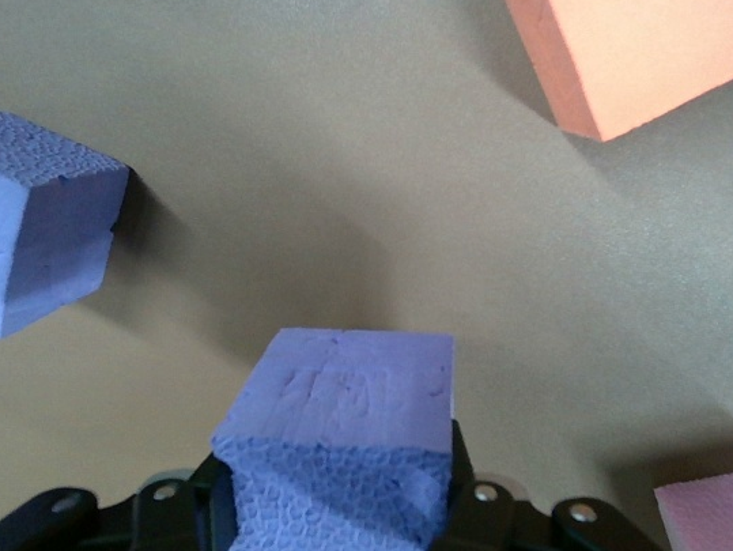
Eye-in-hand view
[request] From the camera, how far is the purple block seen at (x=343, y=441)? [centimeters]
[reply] Around 12.6cm.
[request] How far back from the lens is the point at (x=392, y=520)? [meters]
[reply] The depth is 0.127m.
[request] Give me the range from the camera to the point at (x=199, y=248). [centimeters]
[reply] 22.7cm or so.
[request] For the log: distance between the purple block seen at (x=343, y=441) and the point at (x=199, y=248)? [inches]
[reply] They're about 5.2in apart.
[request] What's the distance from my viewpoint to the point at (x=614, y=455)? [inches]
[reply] Close to 9.1in.
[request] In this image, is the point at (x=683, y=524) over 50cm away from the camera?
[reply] no
